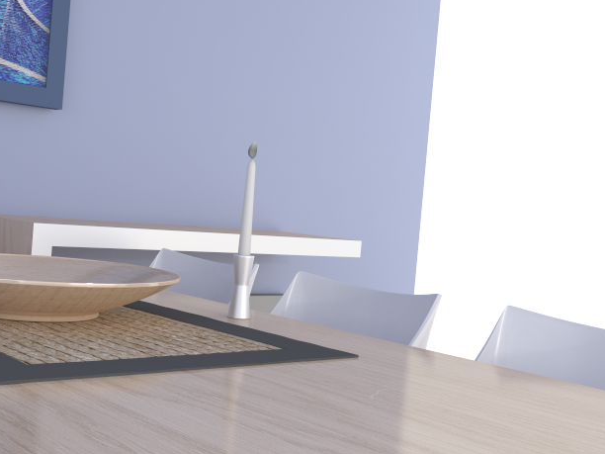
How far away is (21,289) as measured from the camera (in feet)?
4.25

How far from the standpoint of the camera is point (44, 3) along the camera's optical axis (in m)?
2.76

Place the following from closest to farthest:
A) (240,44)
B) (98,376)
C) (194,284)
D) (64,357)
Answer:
(98,376) < (64,357) < (194,284) < (240,44)

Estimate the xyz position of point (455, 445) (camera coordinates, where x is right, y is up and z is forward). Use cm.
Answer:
(15, -22, 88)

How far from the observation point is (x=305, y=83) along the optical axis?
3.63 meters

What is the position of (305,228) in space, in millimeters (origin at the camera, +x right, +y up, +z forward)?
(14, -9, 3689)

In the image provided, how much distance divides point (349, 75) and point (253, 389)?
9.42ft

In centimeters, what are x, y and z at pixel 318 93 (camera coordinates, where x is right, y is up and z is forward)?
(7, 56, 368)

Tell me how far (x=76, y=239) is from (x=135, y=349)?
1.28 meters

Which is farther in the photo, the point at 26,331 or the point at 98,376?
the point at 26,331

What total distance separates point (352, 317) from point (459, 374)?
739mm

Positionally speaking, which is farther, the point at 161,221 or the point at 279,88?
the point at 279,88

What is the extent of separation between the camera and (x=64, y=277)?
1703 millimetres

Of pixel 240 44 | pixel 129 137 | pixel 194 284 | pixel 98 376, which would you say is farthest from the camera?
pixel 240 44

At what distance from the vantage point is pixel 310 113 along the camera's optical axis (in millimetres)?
3658

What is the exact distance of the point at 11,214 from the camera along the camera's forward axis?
2.81m

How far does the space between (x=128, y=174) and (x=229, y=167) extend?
45 centimetres

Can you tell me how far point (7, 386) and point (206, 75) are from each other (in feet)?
7.99

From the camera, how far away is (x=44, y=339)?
50.0 inches

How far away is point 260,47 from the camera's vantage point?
3.45 meters

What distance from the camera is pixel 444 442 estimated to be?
35.1 inches

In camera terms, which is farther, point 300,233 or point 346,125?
point 346,125

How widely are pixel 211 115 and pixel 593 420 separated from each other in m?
2.45
